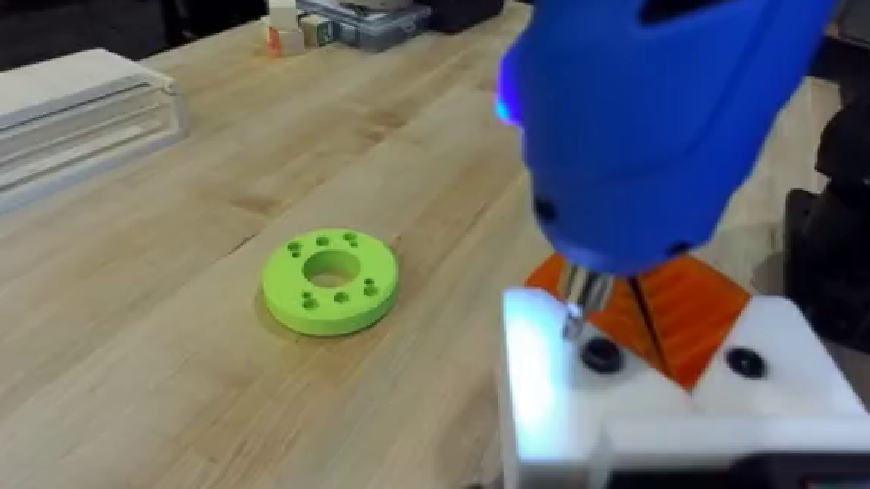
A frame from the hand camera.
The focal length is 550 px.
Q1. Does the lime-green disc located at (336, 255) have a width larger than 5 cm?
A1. Yes

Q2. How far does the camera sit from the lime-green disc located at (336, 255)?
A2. 0.387 m

